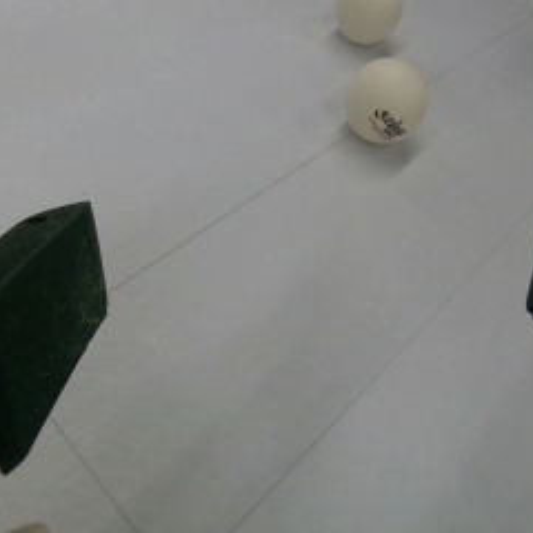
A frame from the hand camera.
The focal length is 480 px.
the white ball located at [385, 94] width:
38 mm.
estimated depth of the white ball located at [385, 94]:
219 mm.
